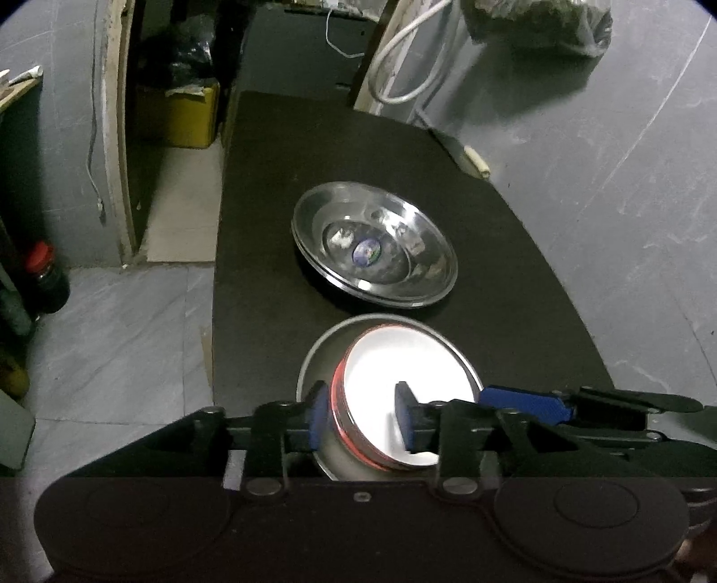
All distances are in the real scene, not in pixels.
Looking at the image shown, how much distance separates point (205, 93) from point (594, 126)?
1638mm

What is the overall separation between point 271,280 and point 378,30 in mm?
902

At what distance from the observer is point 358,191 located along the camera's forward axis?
34.6cm

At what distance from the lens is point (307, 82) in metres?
1.024

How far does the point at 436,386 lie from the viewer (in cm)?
18.8

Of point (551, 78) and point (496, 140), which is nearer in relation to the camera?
point (551, 78)

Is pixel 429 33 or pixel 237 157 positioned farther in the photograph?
pixel 429 33

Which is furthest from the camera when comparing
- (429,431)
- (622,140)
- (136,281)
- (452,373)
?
(136,281)

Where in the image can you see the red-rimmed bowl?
(411, 355)

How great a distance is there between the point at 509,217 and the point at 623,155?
0.237m

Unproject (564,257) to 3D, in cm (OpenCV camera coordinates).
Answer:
(32.2, -8.2, 46.3)

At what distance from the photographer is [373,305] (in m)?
0.294

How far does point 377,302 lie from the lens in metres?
0.261

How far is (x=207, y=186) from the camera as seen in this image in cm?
138.9

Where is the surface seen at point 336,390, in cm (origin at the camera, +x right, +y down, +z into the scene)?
(-1.3, 4.1, 16.5)

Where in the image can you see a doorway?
(135, 135)

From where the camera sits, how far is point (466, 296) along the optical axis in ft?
1.151

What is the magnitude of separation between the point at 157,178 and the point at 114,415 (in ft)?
3.713

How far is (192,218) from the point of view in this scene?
1250 millimetres
